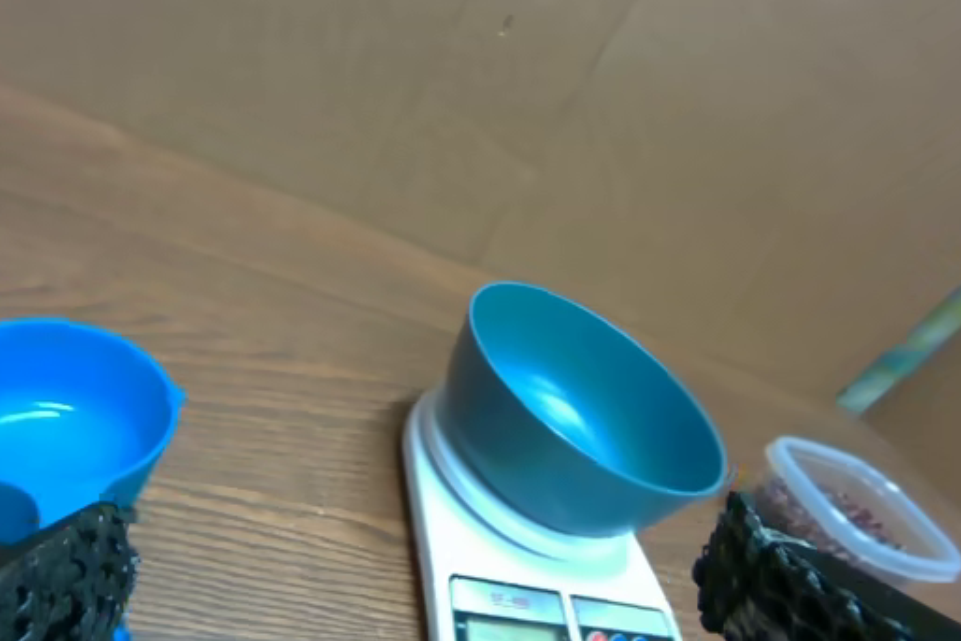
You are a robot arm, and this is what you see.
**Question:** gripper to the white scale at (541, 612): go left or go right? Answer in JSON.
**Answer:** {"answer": "right"}

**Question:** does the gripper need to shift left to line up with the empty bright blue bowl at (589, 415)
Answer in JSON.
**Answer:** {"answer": false}

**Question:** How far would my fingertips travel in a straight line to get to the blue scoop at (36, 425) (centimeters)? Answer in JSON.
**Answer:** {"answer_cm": 23.8}

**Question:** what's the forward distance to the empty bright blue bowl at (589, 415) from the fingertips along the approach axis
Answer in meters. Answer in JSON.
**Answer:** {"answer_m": 0.279}

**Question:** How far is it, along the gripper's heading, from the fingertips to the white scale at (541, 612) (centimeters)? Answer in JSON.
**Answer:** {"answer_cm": 13.5}

